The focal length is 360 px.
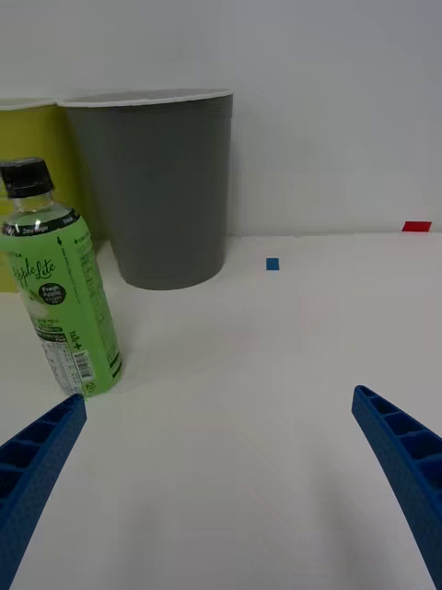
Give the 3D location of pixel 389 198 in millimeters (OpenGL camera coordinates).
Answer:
(279, 161, -585)

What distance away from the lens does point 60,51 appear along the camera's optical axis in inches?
19.46

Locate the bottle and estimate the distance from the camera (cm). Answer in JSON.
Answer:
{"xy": [62, 294], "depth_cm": 27.3}

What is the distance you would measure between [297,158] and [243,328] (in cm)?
30.4

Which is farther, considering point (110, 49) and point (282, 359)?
point (110, 49)

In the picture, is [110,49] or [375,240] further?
[375,240]

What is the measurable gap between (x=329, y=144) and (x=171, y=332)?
373mm

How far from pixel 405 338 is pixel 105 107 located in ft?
1.269

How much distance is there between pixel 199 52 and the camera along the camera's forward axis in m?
0.486

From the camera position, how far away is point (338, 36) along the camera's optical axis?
46.7cm

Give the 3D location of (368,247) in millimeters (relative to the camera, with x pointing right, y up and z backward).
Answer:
(240, 80, -572)

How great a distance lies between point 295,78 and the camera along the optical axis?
1.631ft

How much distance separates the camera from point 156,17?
468 millimetres

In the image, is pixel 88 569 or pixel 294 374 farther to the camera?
pixel 294 374

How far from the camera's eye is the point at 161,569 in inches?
8.62

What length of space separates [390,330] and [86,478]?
1.097 ft

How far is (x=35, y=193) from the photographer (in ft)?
0.806

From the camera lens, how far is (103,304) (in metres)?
0.312
